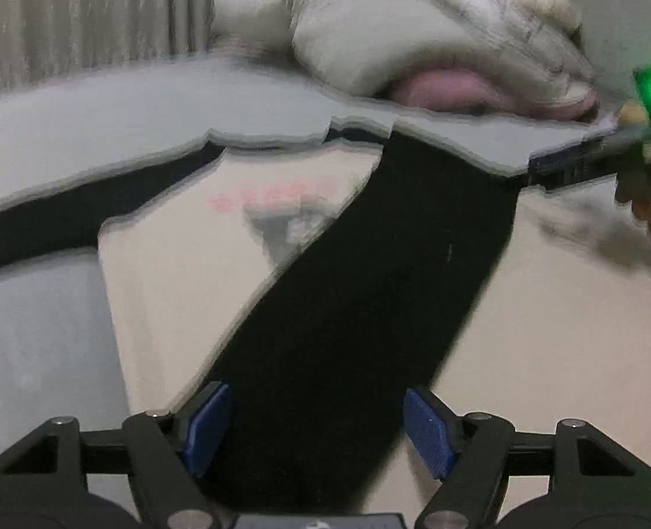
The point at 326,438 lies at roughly 163 millimeters from the camera.
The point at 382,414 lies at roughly 174 millimeters from the camera.
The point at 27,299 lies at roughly 233 millimeters from the camera.
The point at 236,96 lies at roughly 747 millimeters from the camera.
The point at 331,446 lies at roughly 161 millimeters from the camera.
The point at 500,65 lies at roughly 682 millimeters from the camera.
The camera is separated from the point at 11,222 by 304 millimeters.
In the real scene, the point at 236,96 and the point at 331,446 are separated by 718 millimeters, point to point.
